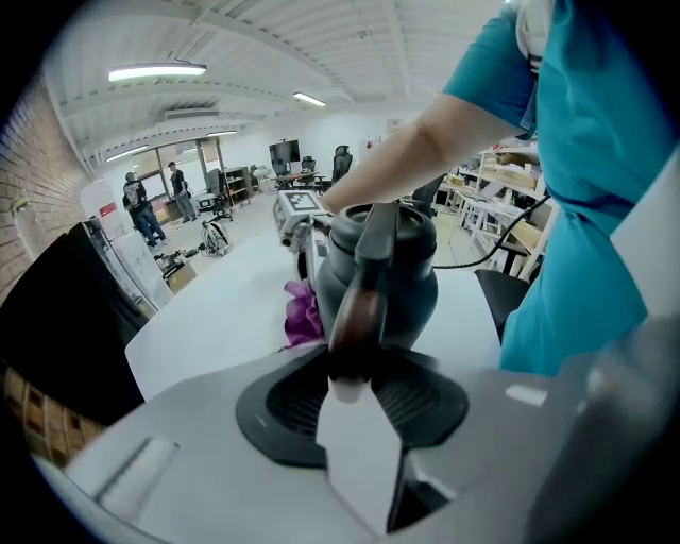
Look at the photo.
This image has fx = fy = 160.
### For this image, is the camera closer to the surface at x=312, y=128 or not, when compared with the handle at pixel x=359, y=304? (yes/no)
No.

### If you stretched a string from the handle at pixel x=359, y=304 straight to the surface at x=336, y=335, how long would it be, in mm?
20

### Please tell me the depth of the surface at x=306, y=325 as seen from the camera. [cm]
22.0

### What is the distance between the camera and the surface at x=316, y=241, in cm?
22.9

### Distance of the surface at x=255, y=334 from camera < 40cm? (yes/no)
Yes.

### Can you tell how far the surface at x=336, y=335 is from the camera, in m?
0.081

